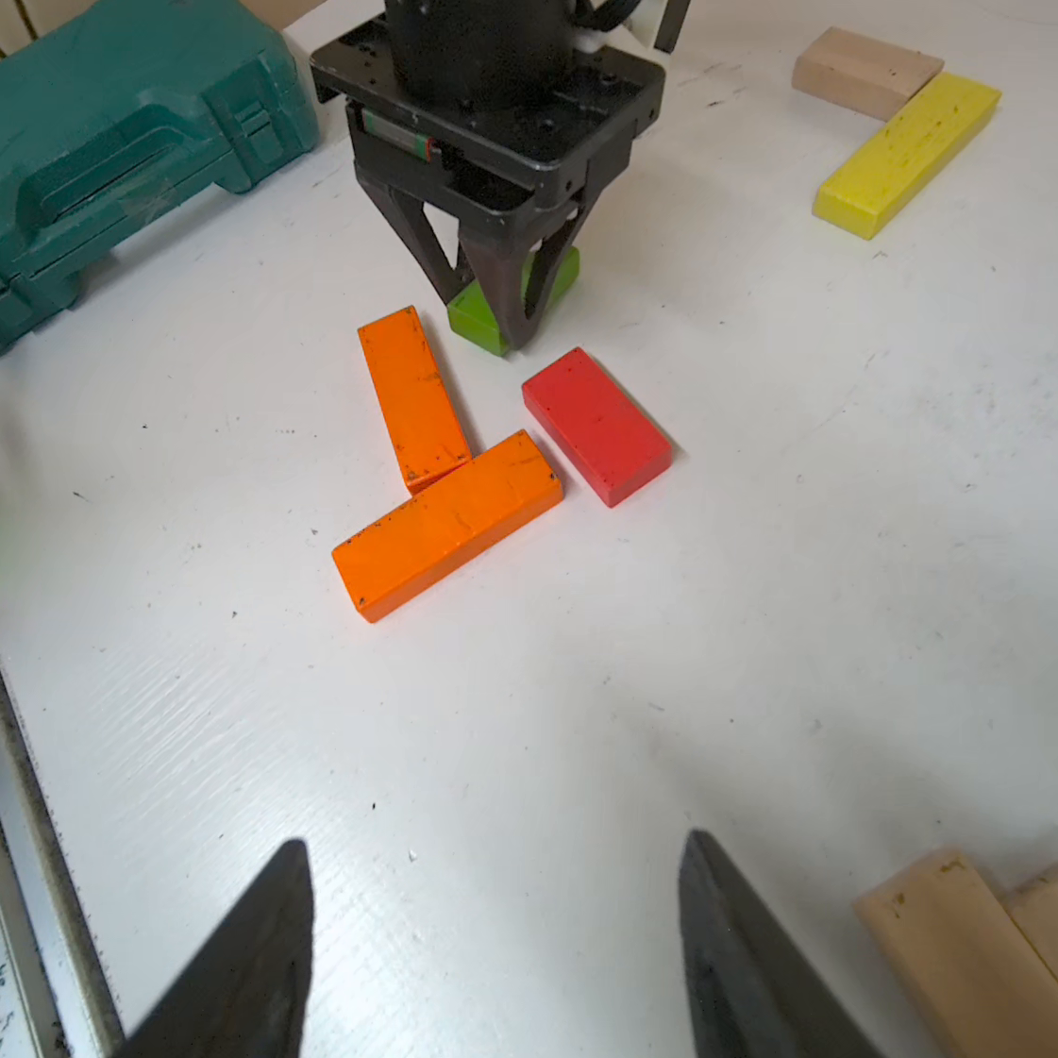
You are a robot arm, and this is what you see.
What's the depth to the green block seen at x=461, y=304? 28.3cm.
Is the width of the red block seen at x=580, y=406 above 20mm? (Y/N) Y.
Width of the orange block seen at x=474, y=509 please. 3.1cm.
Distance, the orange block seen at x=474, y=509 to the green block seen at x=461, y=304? 9.5cm.
